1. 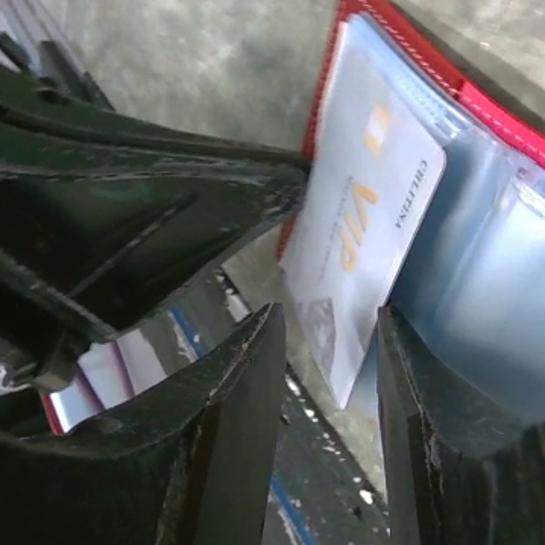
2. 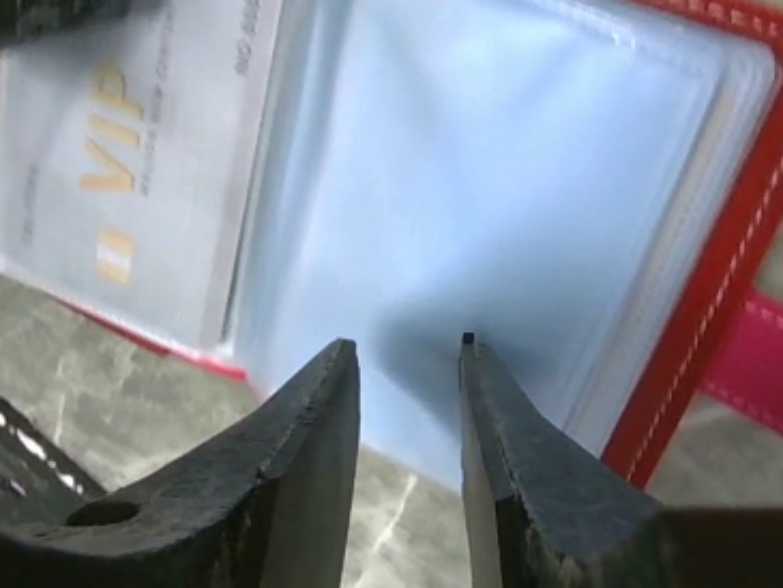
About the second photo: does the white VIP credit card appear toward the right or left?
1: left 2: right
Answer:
1
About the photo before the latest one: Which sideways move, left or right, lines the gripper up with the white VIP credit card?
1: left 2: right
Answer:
2
